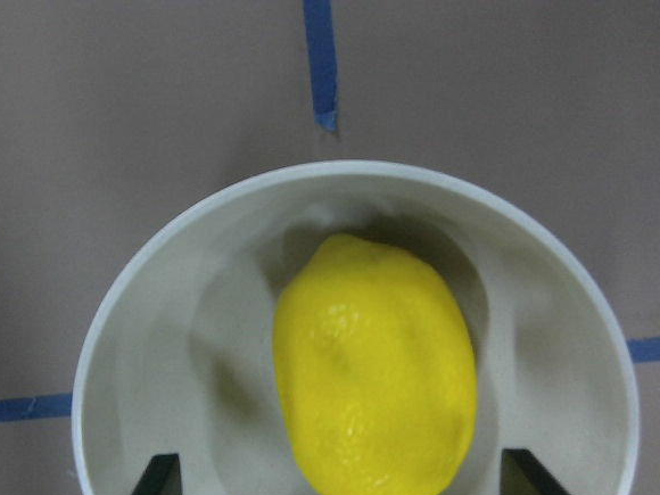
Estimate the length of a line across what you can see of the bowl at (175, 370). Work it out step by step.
Real span ≈ 14.0 cm
Opposite edges: (81, 353), (627, 353)
Span in pixels = 627 - 81 = 546 px
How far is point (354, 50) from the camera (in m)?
0.188
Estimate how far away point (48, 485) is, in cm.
23.1
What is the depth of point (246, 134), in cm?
19.6
